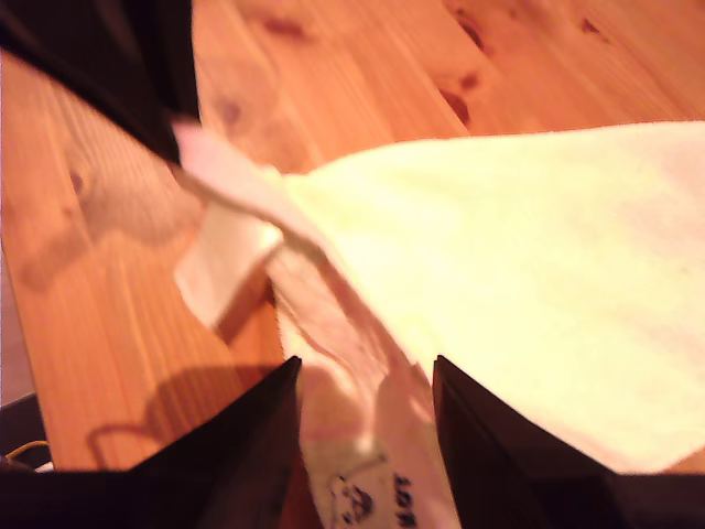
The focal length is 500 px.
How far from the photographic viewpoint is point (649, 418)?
0.247 metres

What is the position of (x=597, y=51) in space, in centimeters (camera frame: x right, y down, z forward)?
(17.0, -15.2, 35.9)

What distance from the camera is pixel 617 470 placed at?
23.6 centimetres

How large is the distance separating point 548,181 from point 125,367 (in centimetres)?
25.7

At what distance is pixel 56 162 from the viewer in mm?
293

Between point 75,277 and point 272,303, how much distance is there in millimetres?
103

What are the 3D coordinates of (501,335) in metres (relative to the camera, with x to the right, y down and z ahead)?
(0.074, 0.037, 0.262)

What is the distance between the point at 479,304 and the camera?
268 mm

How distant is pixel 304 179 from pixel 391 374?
0.125m

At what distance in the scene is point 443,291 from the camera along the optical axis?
0.887 ft

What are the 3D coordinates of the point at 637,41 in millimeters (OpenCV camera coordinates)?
(202, -163, 366)

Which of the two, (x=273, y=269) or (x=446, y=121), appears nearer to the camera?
(x=273, y=269)

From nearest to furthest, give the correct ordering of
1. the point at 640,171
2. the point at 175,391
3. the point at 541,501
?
the point at 541,501, the point at 175,391, the point at 640,171

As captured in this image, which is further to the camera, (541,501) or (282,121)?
(282,121)

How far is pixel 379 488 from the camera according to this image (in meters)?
0.223

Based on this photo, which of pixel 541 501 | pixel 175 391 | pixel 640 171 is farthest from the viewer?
pixel 640 171

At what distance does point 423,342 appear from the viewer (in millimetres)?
257

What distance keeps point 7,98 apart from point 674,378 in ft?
1.364

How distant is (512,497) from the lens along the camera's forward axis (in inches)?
3.20

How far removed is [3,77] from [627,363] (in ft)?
1.330

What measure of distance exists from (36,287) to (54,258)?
0.056 feet

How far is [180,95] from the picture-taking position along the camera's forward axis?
0.513 feet

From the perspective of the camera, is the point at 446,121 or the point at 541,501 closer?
the point at 541,501
